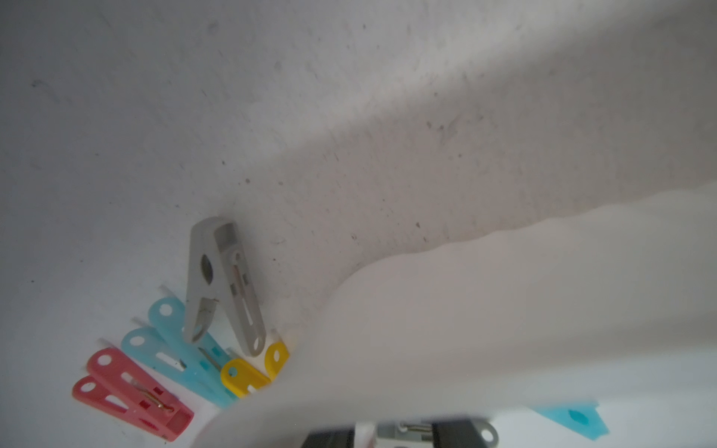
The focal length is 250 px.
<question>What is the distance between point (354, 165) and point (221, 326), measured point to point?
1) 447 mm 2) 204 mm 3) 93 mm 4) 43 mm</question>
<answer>3)</answer>
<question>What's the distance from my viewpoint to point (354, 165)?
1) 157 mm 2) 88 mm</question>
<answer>2)</answer>
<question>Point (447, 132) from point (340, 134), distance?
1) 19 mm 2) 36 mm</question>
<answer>2)</answer>
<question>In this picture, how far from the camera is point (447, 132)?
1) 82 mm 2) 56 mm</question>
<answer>1)</answer>
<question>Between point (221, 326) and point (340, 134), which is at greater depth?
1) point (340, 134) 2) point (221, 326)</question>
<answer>2)</answer>
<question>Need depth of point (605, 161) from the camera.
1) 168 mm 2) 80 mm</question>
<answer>2)</answer>
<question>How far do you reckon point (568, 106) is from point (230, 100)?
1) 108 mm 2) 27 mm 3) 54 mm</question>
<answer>1)</answer>
